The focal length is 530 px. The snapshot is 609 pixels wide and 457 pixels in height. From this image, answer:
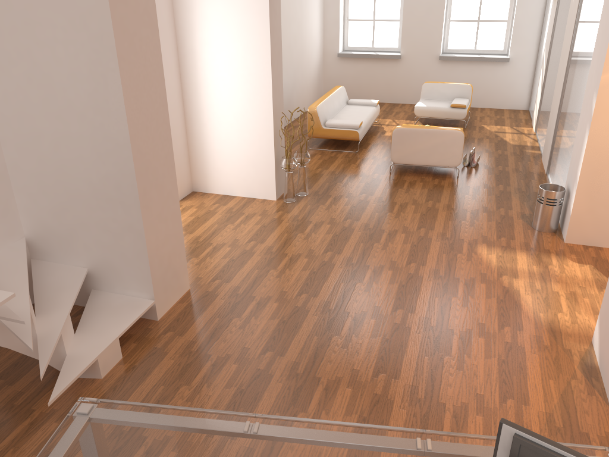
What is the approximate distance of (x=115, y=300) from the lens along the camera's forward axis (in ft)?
13.2

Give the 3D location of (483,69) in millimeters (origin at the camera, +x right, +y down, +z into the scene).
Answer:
(3576, -3173, 10519)

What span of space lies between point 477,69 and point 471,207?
5.59 meters

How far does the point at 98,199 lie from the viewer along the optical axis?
378 cm

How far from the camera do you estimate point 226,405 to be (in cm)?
327

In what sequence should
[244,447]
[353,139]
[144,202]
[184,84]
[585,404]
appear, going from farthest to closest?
1. [353,139]
2. [184,84]
3. [144,202]
4. [585,404]
5. [244,447]

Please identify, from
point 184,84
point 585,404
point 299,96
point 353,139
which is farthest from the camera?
point 299,96

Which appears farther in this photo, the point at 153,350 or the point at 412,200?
the point at 412,200

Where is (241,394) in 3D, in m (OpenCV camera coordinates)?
(-0.40, 1.05, 3.35)

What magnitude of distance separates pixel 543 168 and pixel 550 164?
0.40 m

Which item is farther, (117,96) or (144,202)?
(144,202)

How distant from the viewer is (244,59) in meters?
5.74

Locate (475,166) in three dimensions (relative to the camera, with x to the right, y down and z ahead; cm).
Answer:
(241, -87, 742)

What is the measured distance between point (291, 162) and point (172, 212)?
87.1 inches

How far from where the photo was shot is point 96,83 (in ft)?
11.1

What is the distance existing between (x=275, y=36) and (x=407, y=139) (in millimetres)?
2226

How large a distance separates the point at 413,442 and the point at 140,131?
8.66 ft

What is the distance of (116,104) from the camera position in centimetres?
341

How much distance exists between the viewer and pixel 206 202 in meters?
6.32

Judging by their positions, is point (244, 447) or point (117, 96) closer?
point (244, 447)

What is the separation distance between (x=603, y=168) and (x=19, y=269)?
4.95 meters

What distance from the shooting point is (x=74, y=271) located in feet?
13.3

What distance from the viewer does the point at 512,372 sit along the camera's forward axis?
3514mm
